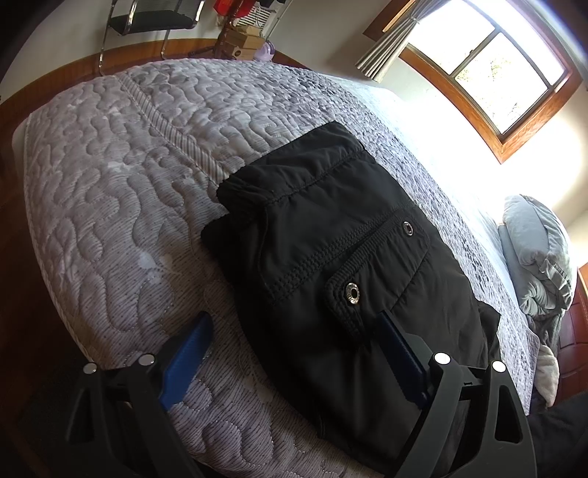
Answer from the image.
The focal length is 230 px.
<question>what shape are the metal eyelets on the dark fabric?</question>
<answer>round, like small rings</answer>
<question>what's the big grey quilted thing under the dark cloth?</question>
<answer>It's a quilted cover spread over a bed.</answer>
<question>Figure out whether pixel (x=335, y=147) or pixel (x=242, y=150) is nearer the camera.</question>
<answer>pixel (x=335, y=147)</answer>
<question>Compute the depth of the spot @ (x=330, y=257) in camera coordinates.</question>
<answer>12.3cm</answer>
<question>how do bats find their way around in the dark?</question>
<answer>Most of them use echolocation, making calls and listening for the echoes.</answer>
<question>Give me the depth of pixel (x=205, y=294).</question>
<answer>12.0cm</answer>
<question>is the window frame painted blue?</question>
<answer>no, it's brown wood</answer>
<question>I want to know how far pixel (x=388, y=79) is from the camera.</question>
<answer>141.5cm</answer>
